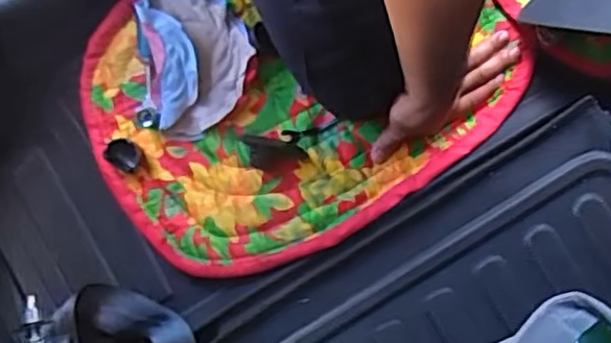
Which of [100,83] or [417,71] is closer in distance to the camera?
[417,71]

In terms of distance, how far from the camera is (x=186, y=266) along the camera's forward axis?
31.01 inches

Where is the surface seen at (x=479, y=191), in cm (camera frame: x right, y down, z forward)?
(15.2, 1.8, 58.4)

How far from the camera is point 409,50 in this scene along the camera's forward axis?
1.925ft

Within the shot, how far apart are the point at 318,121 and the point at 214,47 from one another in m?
0.14

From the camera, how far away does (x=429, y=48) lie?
55.8 centimetres

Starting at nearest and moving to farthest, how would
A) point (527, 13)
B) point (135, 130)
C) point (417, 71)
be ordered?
point (417, 71) → point (527, 13) → point (135, 130)

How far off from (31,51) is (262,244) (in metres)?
0.35

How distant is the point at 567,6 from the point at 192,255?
490 mm

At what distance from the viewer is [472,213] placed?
0.58 m

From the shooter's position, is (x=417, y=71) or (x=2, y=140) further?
(x=2, y=140)

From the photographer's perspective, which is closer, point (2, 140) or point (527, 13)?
point (527, 13)

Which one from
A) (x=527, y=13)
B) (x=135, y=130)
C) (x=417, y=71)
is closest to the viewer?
(x=417, y=71)

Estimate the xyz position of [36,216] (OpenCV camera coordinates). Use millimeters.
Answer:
(-292, 48, 828)

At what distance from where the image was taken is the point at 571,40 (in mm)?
756

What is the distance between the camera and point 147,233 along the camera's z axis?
31.82 inches

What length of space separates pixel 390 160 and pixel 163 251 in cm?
26.9

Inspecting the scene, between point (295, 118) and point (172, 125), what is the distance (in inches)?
5.32

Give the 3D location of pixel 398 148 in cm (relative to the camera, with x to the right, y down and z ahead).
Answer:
(10.5, -2.6, 77.0)

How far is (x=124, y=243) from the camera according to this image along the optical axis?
81.0 centimetres

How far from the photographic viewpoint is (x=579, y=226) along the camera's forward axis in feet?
1.82

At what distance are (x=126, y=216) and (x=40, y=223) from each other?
94 mm

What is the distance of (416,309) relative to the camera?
56.7 cm
